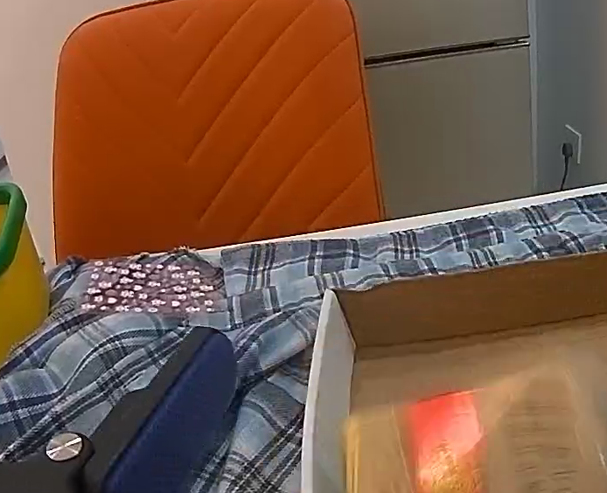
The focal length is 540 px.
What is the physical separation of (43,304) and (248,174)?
21.9cm

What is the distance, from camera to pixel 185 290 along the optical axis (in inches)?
13.50

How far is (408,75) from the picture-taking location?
92.1 centimetres

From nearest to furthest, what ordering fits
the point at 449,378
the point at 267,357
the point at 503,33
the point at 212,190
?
the point at 449,378
the point at 267,357
the point at 212,190
the point at 503,33

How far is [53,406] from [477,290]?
21.7 centimetres

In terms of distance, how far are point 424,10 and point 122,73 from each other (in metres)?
0.591

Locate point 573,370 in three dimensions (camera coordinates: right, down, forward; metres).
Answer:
(0.126, 0.064, 0.232)

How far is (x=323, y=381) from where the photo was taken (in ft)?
0.719

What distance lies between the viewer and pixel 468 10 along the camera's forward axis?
2.816 feet

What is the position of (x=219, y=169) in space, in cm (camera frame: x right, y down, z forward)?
(-7.8, -6.8, 48.5)

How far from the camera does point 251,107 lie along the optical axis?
45.3cm

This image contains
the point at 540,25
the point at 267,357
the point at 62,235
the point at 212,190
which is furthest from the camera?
the point at 540,25

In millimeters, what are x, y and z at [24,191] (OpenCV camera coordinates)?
(-929, -140, 1590)

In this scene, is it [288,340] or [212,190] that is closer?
[288,340]

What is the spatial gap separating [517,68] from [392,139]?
0.904ft

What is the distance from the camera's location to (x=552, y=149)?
1434mm

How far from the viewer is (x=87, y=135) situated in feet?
1.695

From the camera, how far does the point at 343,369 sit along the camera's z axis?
25.1 cm

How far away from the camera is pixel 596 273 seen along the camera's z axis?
24.6 cm

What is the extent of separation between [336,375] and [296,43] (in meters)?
0.289

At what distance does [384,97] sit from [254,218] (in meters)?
0.551

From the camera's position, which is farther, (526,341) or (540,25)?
(540,25)

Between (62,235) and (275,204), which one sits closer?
(275,204)
